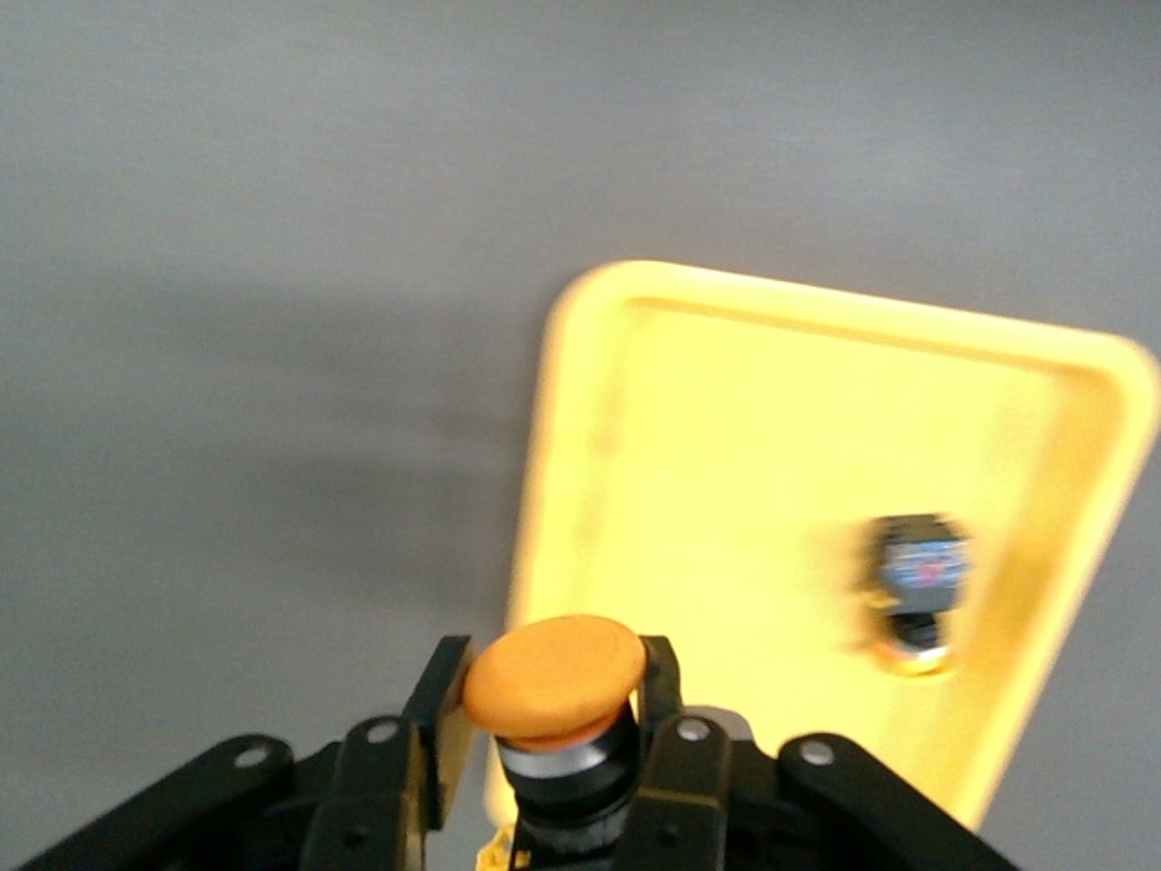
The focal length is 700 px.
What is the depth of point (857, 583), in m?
0.364
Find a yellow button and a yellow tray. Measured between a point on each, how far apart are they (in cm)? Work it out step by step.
Yellow button: pixel (557, 675), depth: about 14.2 cm
Yellow tray: pixel (731, 421), depth: about 33.7 cm
Gap in the image plane: about 9.4 cm
Depth gap = 33.7 - 14.2 = 19.5 cm
Total distance = sqrt(gap in the image plane^2 + depth gap^2) = sqrt(9.4^2 + 19.5^2) = 21.6 cm
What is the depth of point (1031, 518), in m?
0.342
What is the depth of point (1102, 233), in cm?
30.5
